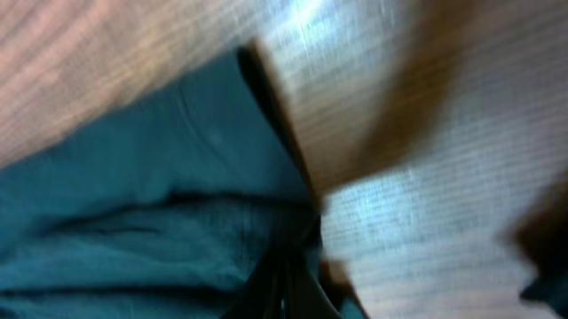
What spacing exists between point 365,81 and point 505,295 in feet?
0.304

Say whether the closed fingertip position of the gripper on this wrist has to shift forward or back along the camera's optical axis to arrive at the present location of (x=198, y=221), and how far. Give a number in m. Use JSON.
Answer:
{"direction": "forward", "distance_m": 0.025}

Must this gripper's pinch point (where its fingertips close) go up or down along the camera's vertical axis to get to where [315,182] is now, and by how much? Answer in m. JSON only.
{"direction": "up", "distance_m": 0.026}

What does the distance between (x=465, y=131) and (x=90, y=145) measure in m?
0.134

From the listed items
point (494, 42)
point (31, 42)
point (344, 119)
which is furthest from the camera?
point (31, 42)

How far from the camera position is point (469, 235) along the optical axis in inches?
3.69

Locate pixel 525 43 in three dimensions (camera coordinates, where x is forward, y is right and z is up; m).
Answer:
(0.065, 0.055, 0.026)

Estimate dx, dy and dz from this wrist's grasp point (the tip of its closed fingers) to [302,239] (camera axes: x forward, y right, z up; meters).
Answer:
(0.014, 0.008, 0.004)

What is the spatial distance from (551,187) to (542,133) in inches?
0.69

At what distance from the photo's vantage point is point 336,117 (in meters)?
0.087

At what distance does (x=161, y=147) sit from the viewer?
106 mm

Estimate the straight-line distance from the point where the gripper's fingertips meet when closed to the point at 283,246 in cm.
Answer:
1.6

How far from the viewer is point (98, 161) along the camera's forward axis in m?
0.119

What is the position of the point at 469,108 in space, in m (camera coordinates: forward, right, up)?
(0.075, 0.049, 0.013)

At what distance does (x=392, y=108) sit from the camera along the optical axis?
3.18 inches

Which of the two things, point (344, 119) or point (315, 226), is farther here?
point (315, 226)

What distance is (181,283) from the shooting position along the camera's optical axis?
155mm

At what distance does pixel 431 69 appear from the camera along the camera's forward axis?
0.239 ft

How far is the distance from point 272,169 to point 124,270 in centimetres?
12.4

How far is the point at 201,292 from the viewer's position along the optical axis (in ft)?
0.506

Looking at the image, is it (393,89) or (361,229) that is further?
(361,229)

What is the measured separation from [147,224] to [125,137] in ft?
0.147

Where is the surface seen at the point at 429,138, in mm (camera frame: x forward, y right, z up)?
(82, 42, 6)

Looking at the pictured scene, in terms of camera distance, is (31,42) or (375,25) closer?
(375,25)

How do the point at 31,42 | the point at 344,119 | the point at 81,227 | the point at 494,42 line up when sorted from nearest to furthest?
the point at 494,42
the point at 344,119
the point at 31,42
the point at 81,227

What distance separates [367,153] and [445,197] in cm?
2.8

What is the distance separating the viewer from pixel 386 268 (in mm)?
112
